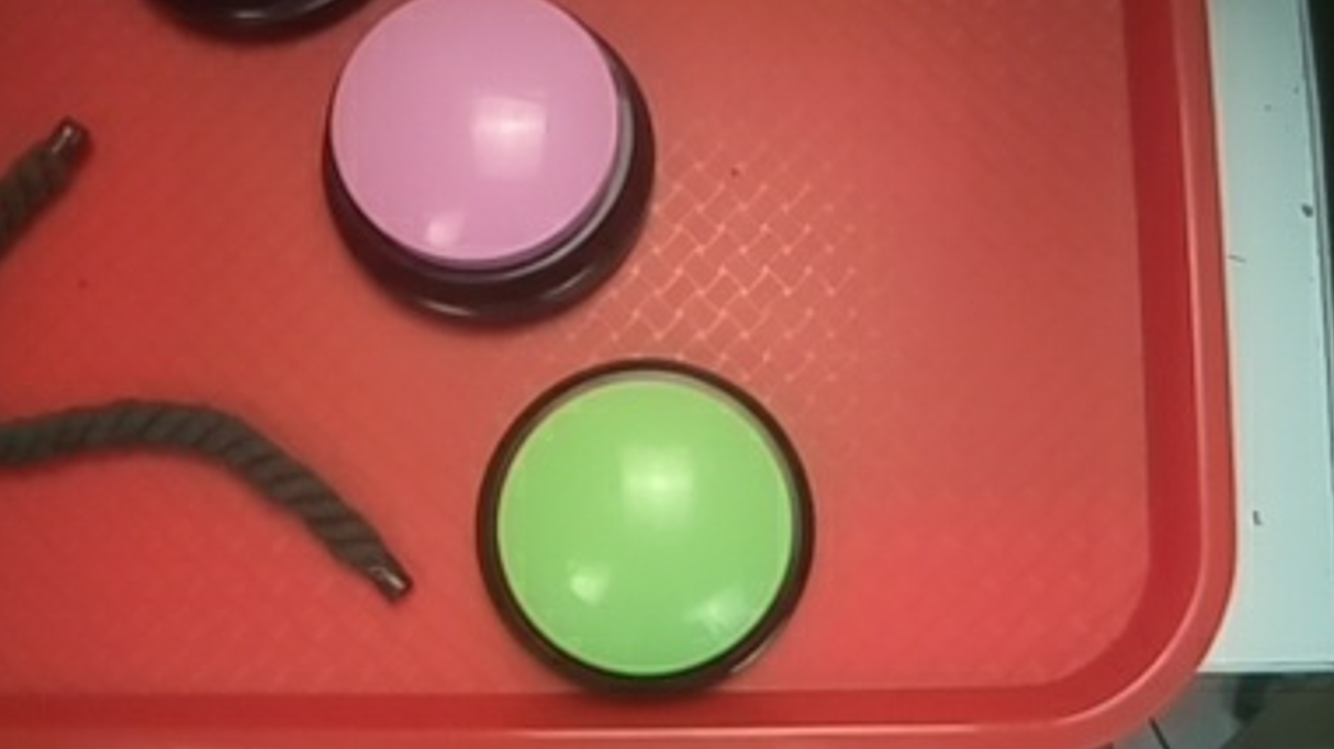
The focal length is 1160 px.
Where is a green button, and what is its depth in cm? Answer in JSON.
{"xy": [642, 526], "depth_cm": 27.1}
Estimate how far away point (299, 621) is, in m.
0.300
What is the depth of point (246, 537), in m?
0.301
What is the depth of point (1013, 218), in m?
0.313
